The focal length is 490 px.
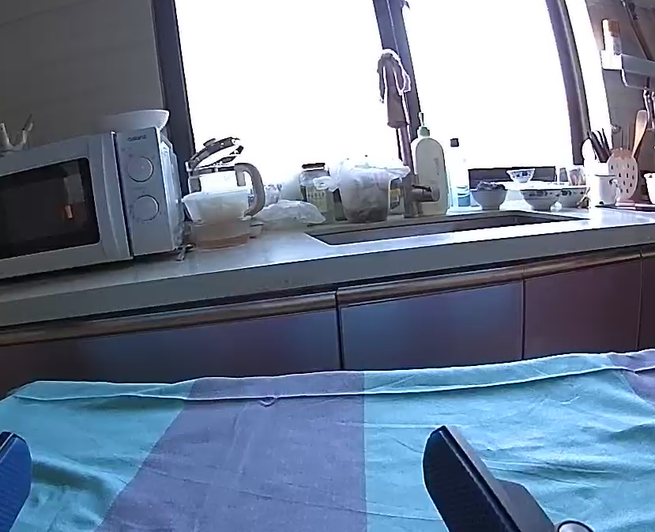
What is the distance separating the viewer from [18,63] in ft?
3.498

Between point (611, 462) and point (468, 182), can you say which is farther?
point (468, 182)

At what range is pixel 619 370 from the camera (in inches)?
15.99

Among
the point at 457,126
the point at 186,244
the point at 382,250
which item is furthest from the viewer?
the point at 457,126

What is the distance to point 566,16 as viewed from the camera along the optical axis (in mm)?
1520

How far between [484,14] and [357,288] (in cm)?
127.8

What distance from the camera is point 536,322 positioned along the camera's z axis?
0.822 meters

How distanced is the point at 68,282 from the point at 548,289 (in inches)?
33.28

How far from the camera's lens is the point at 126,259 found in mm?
901

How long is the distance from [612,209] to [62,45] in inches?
63.15

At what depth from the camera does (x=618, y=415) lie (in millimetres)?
339

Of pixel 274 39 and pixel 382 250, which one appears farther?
pixel 274 39

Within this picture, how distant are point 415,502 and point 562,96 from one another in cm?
172.5

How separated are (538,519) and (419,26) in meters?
1.611

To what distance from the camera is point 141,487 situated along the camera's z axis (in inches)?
11.85

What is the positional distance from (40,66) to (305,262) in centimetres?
98.6

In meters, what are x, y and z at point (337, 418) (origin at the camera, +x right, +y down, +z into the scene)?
(0.011, 0.128, 0.397)

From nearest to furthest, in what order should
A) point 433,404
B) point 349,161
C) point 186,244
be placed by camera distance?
point 433,404
point 186,244
point 349,161

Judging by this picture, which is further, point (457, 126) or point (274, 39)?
point (457, 126)

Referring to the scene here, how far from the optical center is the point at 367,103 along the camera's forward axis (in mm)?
1412

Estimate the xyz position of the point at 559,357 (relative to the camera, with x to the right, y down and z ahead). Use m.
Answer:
(0.236, 0.085, 0.443)

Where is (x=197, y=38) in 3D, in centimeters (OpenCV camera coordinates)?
(-35.2, -67.8, 128.4)

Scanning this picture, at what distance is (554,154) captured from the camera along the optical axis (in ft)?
5.237
